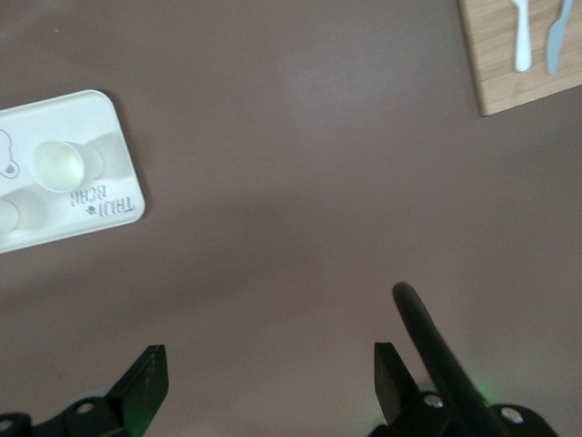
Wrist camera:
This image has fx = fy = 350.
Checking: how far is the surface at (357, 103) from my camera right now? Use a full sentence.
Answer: The surface at (357, 103) is at a depth of 57.1cm.
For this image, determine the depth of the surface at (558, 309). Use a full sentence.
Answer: The surface at (558, 309) lies at roughly 66.2cm from the camera.
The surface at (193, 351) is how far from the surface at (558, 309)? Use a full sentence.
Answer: Measured in 3D, the distance from the surface at (558, 309) to the surface at (193, 351) is 69.9cm.
